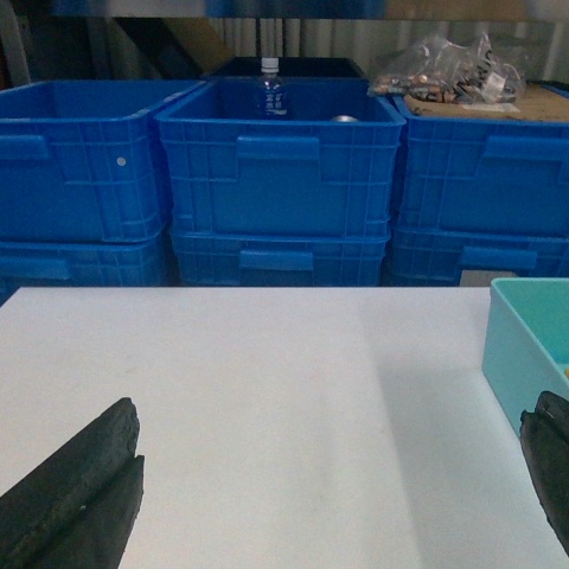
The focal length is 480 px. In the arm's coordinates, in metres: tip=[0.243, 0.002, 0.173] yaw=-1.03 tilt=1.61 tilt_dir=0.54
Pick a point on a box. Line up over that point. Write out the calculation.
Box: pixel (515, 344)
Spot straight below the gripper: below the image
Offset right in the image ≈ 0.181 m
Offset up in the image ≈ 0.263 m
Image right, in the arm's axes = (cos(yaw), sin(yaw)) = (cos(-1.03), sin(-1.03)) = (0.515, -0.857)
Image up, in the arm's axes = (-sin(yaw), cos(yaw)) = (0.857, 0.515)
Move = offset right × image right + offset up × image up = 0.181 × (0.515, -0.857) + 0.263 × (0.857, 0.515) = (0.319, -0.020) m
Goal = tip + move = (0.243, 0.002) + (0.319, -0.020) = (0.562, -0.018) m
Distance to move = √(0.319² + (-0.020)²) = 0.320 m
Lined up already (within 0.02 m)? 0.320 ≥ 0.02, so no
